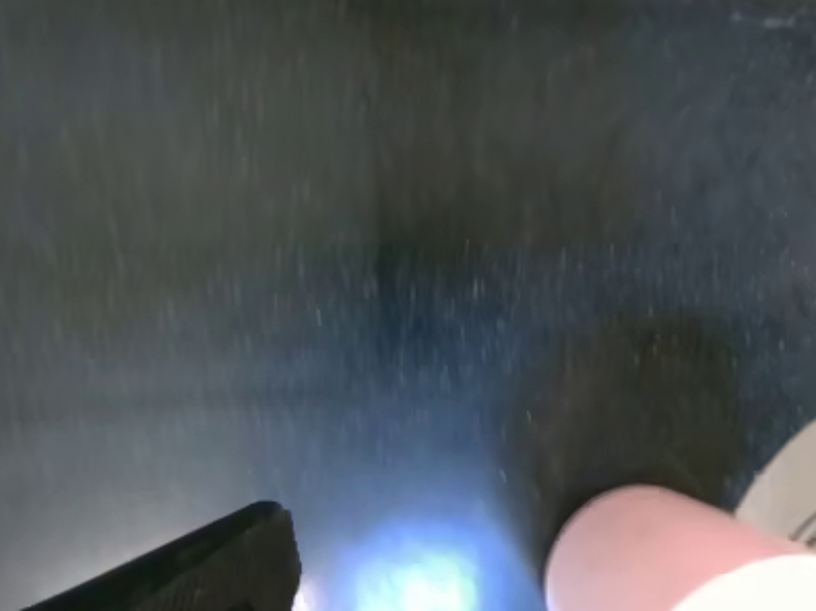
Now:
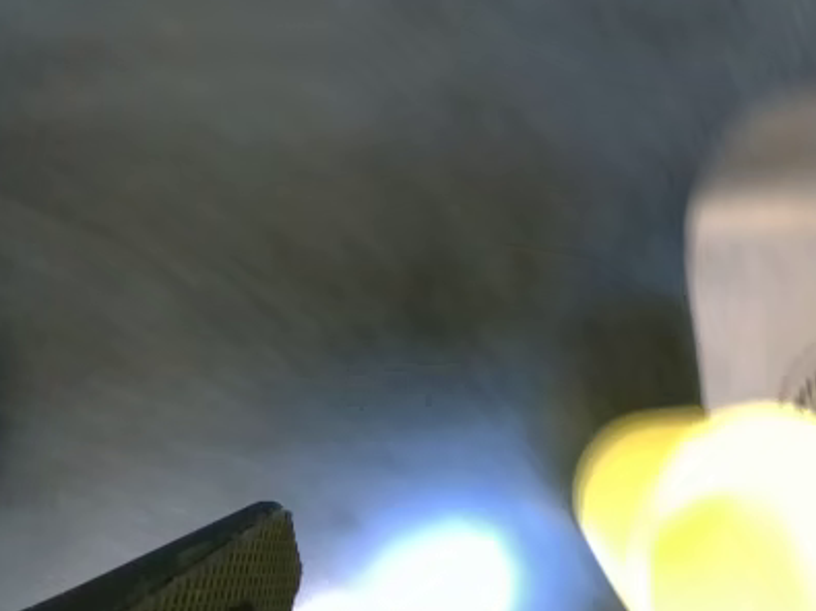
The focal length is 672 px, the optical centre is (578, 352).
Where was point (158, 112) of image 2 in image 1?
[99, 459]
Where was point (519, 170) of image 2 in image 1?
[532, 503]
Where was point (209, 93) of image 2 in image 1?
[166, 432]
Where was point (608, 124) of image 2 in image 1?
[643, 442]
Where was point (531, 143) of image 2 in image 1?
[551, 470]
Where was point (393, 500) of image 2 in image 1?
out of view
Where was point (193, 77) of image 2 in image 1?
[147, 413]
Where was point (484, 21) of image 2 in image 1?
[513, 325]
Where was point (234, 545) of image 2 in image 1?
on the gripper
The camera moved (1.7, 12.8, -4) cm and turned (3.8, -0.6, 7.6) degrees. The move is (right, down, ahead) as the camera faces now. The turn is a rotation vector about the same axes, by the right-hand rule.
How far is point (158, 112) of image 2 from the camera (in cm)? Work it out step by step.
In image 1: (99, 459)
Lens distortion: small
With the camera's turn undone = (99, 459) rotated by (-3.8, 0.6, -7.6) degrees = (123, 567)
Disparity in y = 567 − 112 = 455 px
Pixels from centre = 567 − 352 = 215 px
Depth = (focal length × move down − pixels from centre × move ahead) / disparity = (672 × 12.8 − 215 × (-4)) / 455 = (8601.6 − (-860)) / 455 = 9461.6 / 455 = 20.8 cm
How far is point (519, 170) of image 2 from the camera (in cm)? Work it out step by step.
In image 1: (532, 503)
Lens distortion: small
With the camera's turn undone = (532, 503) rotated by (-3.8, 0.6, -7.6) degrees = (562, 555)
Disparity in y = 555 − 170 = 385 px
Pixels from centre = 555 − 352 = 203 px
Depth = (focal length × move down − pixels from centre × move ahead) / disparity = (672 × 12.8 − 203 × (-4)) / 385 = (8601.6 − (-812)) / 385 = 9413.6 / 385 = 24.5 cm
